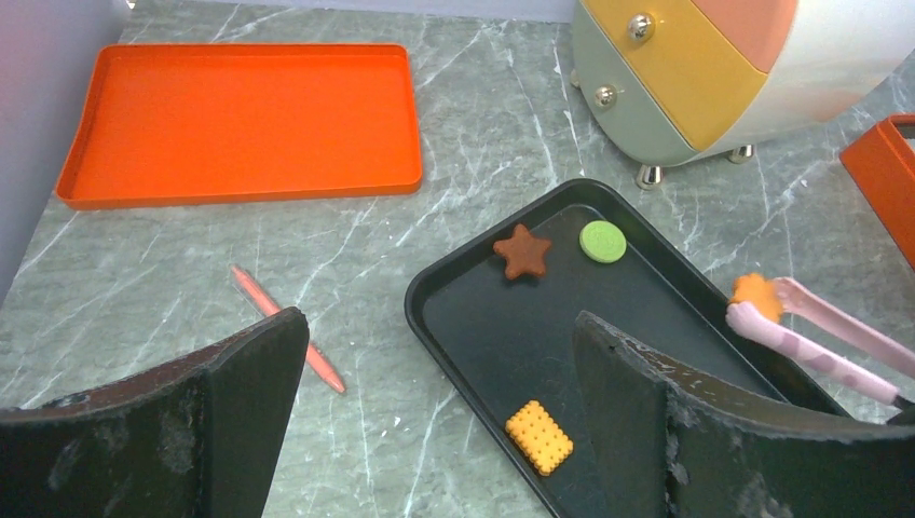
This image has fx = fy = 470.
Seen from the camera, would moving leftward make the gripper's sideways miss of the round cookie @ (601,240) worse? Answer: yes
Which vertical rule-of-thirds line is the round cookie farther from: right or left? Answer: left
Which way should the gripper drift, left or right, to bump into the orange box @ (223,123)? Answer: left
